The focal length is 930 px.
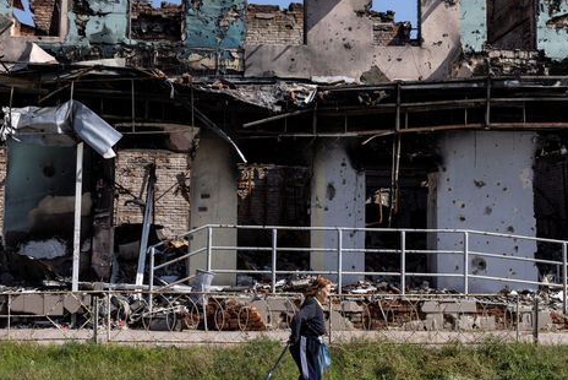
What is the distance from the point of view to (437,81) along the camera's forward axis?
51.5 feet

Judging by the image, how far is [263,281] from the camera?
16.4 meters

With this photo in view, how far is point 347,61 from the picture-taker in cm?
1693

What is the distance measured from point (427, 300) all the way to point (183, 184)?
10548 millimetres

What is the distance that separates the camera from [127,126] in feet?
50.8

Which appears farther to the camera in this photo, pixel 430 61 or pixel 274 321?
pixel 430 61

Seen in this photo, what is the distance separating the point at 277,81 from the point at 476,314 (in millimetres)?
5085

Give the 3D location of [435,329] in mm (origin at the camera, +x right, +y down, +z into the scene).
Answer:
(2247, 2063, 14080)

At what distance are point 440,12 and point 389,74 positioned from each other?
61.1 inches

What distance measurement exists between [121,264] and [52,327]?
3281 mm

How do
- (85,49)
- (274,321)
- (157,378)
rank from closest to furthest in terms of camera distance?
(157,378) → (274,321) → (85,49)

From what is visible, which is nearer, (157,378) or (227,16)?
(157,378)

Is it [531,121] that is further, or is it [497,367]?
[531,121]

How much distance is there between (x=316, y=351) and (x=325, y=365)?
0.17m

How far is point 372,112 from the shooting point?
1576 cm

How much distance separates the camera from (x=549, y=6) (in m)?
17.4

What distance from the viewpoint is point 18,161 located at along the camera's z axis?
1594cm

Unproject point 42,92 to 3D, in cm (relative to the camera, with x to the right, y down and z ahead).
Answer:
(-395, -159, 1502)

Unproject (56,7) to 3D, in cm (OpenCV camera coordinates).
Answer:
(-549, -439, 2214)

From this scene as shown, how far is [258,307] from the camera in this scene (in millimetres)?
13695

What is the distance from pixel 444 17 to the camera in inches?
680

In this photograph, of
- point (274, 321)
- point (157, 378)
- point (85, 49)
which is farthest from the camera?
point (85, 49)

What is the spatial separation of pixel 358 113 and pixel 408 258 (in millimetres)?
4511
